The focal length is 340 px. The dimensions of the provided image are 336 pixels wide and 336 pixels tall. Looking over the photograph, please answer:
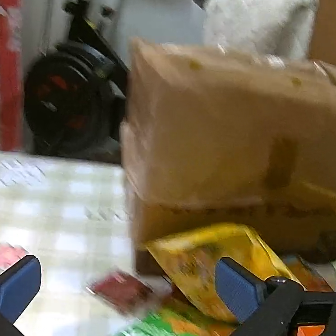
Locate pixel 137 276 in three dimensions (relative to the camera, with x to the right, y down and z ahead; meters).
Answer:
(-0.030, 0.114, 0.336)

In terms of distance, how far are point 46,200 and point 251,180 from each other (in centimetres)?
27.0

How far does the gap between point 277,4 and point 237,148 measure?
0.648 m

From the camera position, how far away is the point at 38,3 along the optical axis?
1240 mm

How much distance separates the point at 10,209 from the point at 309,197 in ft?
1.147

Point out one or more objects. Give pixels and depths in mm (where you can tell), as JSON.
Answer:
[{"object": "green-and-orange packet", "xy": [170, 332]}, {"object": "exercise bike", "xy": [79, 66], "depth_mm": 1135}, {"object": "yellow bag", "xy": [205, 264], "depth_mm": 249}, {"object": "small red packet", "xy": [124, 290], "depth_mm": 316}]

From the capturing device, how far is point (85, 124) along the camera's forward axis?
125.9 cm

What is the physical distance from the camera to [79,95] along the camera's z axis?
118.5cm

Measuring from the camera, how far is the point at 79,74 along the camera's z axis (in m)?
1.147

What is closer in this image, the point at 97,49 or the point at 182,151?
the point at 182,151

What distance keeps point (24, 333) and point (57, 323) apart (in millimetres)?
32

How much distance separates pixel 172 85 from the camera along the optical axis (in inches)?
9.63

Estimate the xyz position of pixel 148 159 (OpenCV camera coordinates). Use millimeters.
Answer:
(-16, -7, 277)

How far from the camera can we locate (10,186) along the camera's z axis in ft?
1.413

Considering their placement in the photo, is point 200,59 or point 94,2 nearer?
point 200,59

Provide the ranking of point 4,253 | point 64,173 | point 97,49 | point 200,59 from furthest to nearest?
point 97,49 > point 64,173 > point 4,253 > point 200,59

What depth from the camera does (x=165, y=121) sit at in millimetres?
257

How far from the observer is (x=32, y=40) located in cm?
128.5
